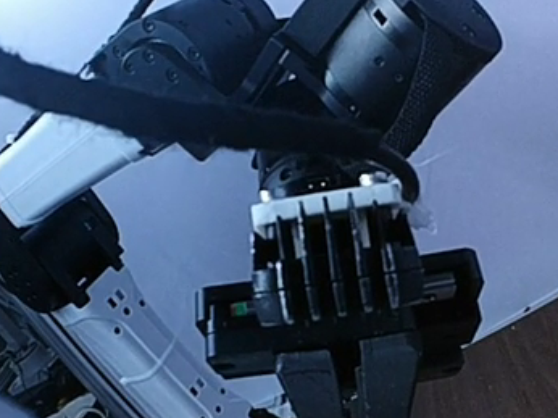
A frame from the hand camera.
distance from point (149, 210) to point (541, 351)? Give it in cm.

about 48.2 cm

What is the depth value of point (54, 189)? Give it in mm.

about 338 mm

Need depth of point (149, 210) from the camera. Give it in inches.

about 25.6 in

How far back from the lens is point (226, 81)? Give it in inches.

about 9.1 in

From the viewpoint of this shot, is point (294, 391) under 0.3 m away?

yes

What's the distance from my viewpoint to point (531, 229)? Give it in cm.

about 62.1 cm

